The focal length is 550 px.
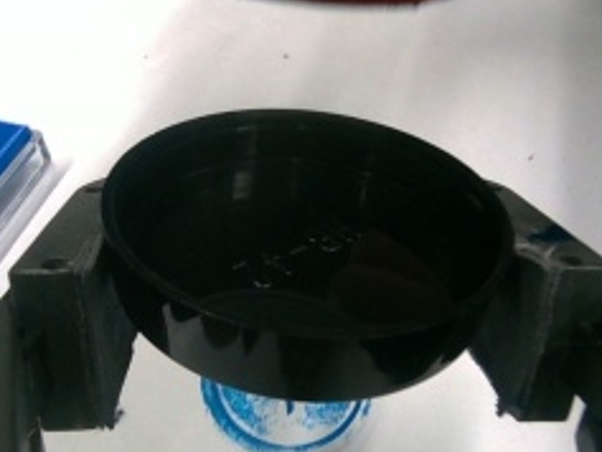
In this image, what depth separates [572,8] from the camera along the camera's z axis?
266 millimetres

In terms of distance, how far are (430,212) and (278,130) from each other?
0.027 m

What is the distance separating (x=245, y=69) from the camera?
22.6cm

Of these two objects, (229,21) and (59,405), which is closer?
(59,405)

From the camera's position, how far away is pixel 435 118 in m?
0.211

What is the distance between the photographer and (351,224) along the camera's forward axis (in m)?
0.088

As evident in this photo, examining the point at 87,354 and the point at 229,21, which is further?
the point at 229,21

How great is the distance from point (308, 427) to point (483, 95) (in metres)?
0.150

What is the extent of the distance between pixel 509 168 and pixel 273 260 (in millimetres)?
136

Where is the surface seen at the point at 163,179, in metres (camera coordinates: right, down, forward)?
(-0.021, -0.007, 0.083)

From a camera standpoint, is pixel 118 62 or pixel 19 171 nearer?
pixel 19 171

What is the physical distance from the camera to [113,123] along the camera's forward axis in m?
0.202

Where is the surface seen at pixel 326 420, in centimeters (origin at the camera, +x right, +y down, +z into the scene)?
(0.6, 4.8, 13.5)

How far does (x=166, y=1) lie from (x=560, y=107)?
0.177 m

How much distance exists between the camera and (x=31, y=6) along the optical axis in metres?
0.253

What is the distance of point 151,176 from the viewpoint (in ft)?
0.267

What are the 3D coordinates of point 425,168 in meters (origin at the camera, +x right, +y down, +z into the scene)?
(0.018, -0.008, 0.084)

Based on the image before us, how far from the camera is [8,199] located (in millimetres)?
168

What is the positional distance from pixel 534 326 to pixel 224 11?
228mm

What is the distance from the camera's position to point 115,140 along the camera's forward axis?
0.196m

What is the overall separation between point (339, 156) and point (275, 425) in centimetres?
7.6

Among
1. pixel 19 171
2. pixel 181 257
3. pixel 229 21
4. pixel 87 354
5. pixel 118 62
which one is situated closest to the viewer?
pixel 87 354

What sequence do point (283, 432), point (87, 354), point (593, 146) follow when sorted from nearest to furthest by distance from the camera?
1. point (87, 354)
2. point (283, 432)
3. point (593, 146)
